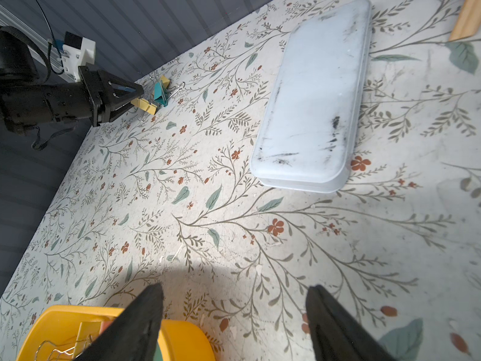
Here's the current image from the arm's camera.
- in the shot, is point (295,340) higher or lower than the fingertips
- lower
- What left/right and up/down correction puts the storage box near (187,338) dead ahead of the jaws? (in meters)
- 0.038m left / 0.084m down
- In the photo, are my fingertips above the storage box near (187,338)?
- yes
